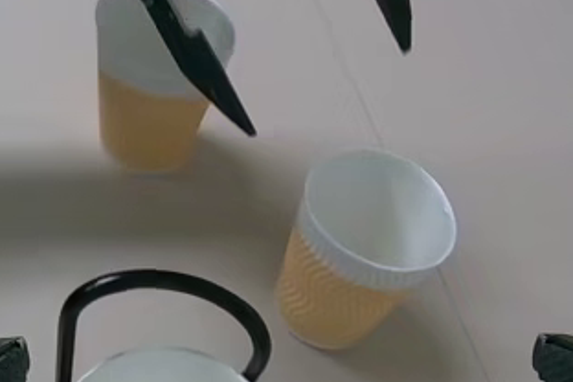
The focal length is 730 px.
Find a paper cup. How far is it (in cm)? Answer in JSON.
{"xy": [375, 221], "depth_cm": 35.9}
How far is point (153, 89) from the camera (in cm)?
36.0
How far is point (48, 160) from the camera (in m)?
0.41
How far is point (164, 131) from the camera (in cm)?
38.8
